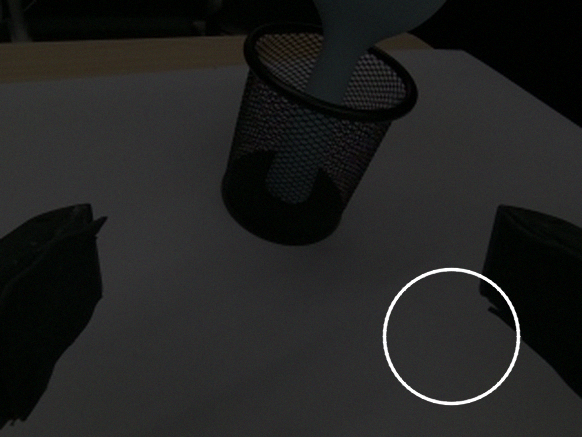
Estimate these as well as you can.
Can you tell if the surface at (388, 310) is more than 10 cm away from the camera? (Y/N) Y.
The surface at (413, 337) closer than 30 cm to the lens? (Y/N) Y.
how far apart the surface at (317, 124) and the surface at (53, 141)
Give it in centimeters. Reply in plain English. That's roughly 18.0 cm.
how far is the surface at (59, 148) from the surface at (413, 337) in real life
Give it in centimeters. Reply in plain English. Just about 24.6 cm.
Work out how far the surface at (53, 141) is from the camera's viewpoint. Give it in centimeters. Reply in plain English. Roughly 24.7 cm.
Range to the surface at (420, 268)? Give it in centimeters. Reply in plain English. I'd estimate 26.4 cm.
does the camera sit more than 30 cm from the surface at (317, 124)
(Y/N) N.
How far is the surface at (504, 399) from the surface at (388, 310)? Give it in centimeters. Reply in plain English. roughly 7.4 cm
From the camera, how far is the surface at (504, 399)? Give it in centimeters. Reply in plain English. Around 21.7 cm.
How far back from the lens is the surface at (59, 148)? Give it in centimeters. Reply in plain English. It's 24.5 cm away.
